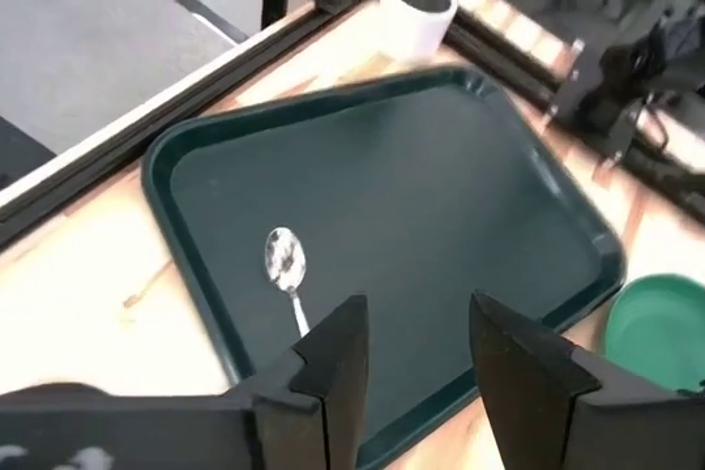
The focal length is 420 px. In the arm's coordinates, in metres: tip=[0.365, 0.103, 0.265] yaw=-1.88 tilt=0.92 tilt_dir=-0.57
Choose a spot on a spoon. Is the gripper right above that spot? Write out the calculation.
Spoon: pixel (286, 261)
Where the gripper would land: (287, 429)
Gap right in the picture ≈ -0.016 m
Gap up in the picture ≈ 0.132 m
Picture right, in the arm's axes = (cos(yaw), sin(yaw)) = (cos(-1.88), sin(-1.88)) = (-0.304, -0.953)
Picture up, in the arm's axes = (-sin(yaw), cos(yaw)) = (0.953, -0.304)
Move = gap right * picture right + gap up * picture up = -0.016 * (-0.304, -0.953) + 0.132 * (0.953, -0.304) = (0.131, -0.025) m
New position = tip + move = (0.365, 0.103) + (0.131, -0.025) = (0.496, 0.078) m
Distance to move = sqrt(0.131^2 + (-0.025)^2) = 0.133 m
Lined up (within 0.02 m)? 0.133 >= 0.02, so no
